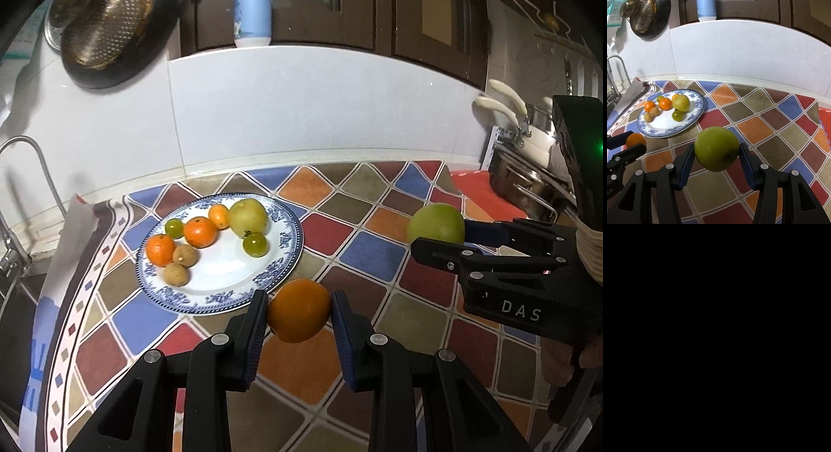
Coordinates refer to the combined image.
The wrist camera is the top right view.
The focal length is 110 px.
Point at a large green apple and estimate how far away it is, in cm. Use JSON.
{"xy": [716, 150], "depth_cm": 9.7}
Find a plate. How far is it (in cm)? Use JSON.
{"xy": [695, 116], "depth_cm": 27.2}
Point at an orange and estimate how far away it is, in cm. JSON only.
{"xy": [635, 139], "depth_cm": 11.9}
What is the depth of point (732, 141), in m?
0.103
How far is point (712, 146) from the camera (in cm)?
9.8
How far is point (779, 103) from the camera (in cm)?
29.6
